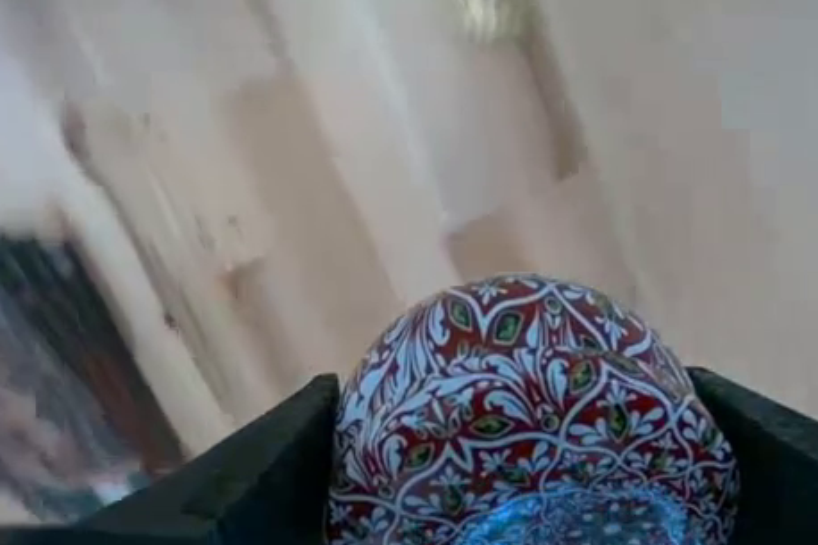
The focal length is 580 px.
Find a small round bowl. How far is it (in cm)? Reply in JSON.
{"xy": [533, 488], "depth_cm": 7.4}
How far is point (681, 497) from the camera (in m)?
0.08
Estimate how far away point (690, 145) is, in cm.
28.2
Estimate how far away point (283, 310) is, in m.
0.32
